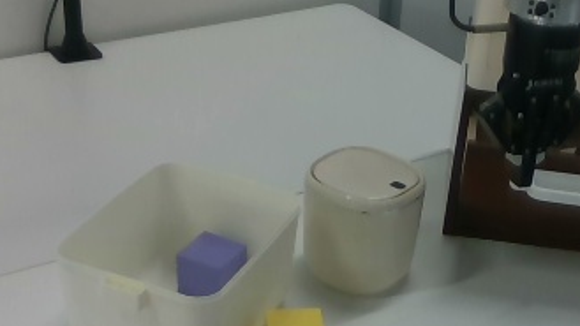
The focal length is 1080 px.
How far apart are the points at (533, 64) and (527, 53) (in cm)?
1.1
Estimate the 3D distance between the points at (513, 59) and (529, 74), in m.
0.02
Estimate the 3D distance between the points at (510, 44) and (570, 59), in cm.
5.8
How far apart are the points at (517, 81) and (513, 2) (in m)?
0.08
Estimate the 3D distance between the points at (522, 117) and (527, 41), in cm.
8.2
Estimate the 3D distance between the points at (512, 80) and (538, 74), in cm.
2.9
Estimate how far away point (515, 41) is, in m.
1.01
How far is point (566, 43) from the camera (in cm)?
99.4
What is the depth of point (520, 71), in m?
1.02
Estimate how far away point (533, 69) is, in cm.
100.7
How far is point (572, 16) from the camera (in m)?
0.97
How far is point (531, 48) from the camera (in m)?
1.00
